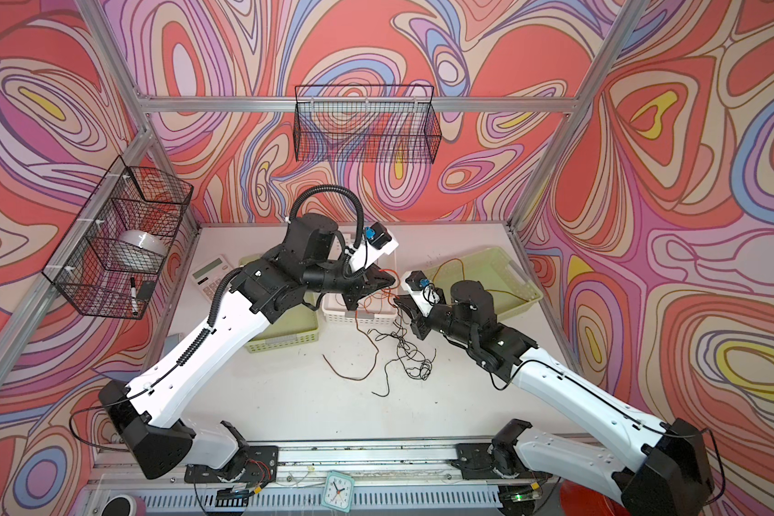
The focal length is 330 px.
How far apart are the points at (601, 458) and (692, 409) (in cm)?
30.8
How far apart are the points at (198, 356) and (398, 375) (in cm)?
60.1
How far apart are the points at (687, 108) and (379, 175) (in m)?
0.734
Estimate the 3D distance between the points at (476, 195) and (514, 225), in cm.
20.9
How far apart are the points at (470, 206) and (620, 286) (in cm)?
54.6
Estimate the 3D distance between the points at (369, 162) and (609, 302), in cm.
76.7
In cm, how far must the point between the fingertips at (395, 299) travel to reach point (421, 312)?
10.6
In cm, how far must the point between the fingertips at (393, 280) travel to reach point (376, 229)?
13.9
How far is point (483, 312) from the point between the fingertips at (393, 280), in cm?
16.4
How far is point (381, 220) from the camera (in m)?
1.284
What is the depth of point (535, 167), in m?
1.110
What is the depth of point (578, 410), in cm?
47.2
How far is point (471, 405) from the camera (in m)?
0.834
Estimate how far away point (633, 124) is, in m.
0.778
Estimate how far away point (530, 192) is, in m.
1.160
